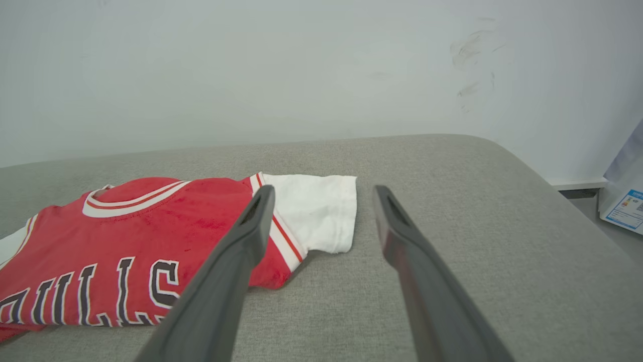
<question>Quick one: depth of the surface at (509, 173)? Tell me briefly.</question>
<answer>Roughly 34.5 cm.</answer>
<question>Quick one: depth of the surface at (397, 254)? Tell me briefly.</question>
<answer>Roughly 8.4 cm.</answer>
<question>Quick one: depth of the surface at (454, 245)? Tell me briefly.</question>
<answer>Roughly 24.3 cm.</answer>
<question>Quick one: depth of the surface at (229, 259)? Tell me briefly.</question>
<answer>Roughly 7.2 cm.</answer>
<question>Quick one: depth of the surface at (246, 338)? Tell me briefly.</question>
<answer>Roughly 18.4 cm.</answer>
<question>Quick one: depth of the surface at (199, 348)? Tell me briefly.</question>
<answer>Roughly 5.2 cm.</answer>
